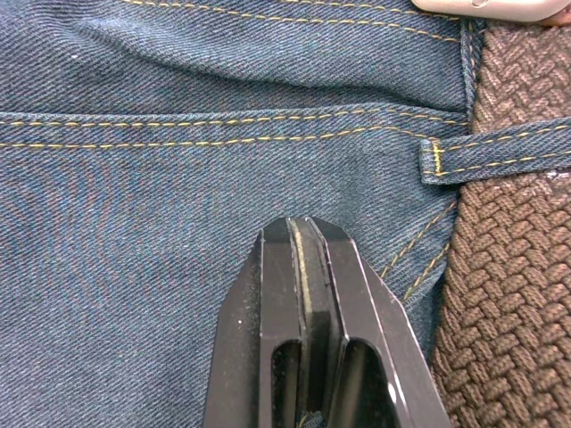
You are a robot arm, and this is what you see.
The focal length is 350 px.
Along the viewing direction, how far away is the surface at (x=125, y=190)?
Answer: 3.6 inches.
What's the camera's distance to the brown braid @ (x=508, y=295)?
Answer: 3.1 inches.
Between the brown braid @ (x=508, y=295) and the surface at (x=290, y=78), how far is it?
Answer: 2.9 inches.
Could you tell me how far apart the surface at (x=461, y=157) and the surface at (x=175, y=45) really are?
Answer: 3.1 inches.
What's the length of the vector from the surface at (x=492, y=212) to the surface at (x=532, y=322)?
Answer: 1.0 inches.
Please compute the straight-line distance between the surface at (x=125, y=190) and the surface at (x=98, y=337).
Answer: 1.5 inches.
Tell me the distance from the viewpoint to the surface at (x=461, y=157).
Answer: 3.6 inches.
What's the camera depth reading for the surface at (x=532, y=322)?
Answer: 2.9 inches.
